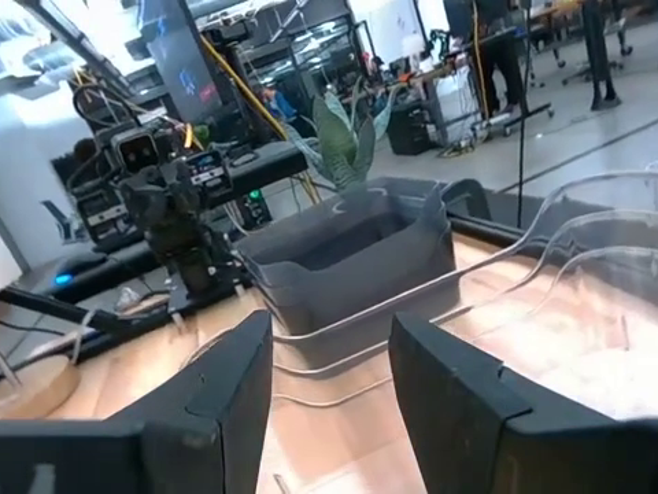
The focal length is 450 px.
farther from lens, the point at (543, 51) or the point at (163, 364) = The point at (543, 51)
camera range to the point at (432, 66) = 447 centimetres
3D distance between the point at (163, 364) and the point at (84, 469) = 59 centimetres
